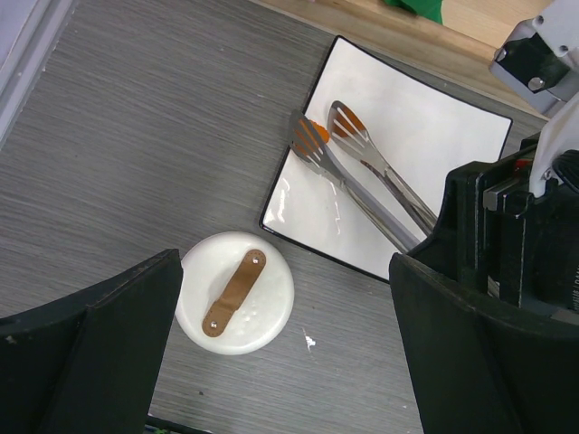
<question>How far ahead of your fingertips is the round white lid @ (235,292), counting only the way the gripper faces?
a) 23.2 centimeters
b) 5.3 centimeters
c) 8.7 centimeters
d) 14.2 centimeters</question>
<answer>b)</answer>
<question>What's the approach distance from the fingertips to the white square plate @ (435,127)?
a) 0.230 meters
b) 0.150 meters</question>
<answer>a)</answer>
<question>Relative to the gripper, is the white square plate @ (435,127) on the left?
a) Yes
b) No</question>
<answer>b)</answer>
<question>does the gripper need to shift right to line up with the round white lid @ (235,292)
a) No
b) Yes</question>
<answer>a)</answer>
